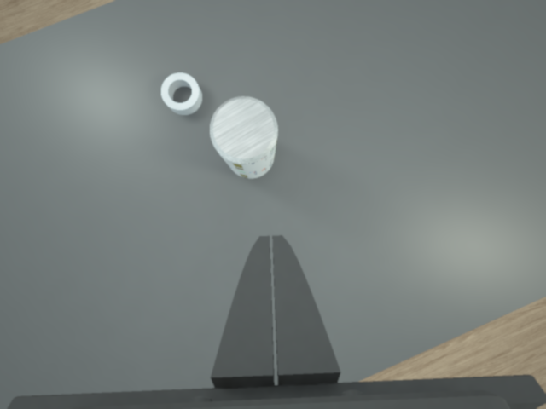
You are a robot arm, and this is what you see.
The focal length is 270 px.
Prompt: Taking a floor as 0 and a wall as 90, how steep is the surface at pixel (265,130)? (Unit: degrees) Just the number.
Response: 0

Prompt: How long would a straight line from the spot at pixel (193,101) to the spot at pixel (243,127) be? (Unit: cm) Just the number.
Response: 14

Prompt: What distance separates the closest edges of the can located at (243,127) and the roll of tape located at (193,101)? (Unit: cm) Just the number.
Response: 7

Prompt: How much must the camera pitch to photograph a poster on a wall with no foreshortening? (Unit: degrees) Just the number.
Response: 88

